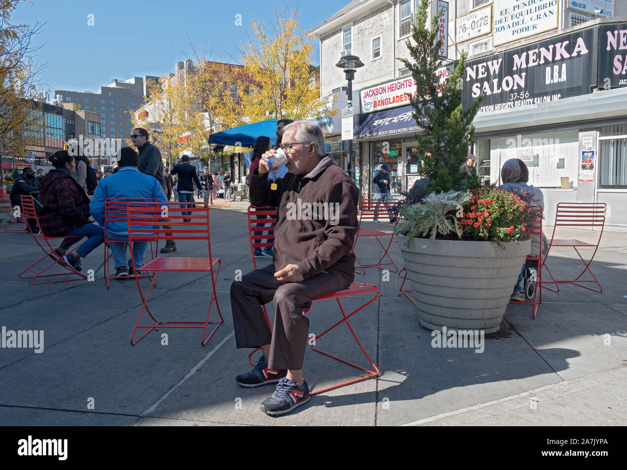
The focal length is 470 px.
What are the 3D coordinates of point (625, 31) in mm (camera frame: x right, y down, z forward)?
(7731, -5047, 11576)

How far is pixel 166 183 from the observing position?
9.55 meters

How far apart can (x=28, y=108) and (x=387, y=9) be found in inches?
646

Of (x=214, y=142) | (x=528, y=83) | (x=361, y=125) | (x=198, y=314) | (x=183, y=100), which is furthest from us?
(x=183, y=100)

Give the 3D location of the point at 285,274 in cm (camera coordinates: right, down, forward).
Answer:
(-16, 23, 267)

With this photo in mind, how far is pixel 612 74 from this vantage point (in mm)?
11623

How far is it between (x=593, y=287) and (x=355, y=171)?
1677cm

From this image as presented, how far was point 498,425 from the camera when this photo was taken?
242 centimetres

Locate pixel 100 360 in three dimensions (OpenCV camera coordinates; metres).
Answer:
(-1.50, 0.89, 3.29)

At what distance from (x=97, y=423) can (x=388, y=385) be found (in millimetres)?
1677

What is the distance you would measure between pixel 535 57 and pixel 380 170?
207 inches

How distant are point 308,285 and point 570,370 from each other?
1891mm

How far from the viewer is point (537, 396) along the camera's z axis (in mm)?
2737

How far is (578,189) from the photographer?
40.0 ft

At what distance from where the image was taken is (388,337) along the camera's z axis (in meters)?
3.80

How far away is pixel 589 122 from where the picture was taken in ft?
38.7

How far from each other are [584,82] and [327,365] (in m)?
11.9

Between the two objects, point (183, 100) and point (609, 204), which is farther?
point (183, 100)

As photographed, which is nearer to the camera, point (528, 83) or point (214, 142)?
point (214, 142)

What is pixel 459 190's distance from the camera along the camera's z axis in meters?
4.17

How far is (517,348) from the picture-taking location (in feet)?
11.5

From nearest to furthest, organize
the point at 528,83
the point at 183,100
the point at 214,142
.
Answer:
the point at 214,142, the point at 528,83, the point at 183,100

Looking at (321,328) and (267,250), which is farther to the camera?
(267,250)
